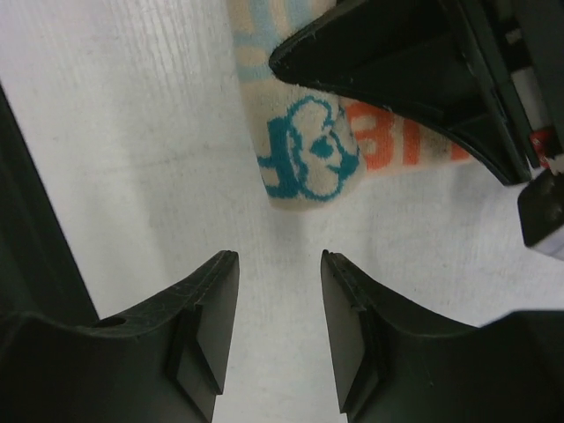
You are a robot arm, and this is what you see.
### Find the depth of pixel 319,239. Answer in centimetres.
about 24.6 cm

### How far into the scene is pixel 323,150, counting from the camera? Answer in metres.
about 0.176 m

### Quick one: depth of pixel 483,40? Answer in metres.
about 0.114 m

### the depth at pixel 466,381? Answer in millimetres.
about 43 mm

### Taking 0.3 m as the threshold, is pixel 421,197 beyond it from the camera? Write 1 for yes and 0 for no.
0

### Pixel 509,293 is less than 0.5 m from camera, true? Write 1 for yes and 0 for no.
1

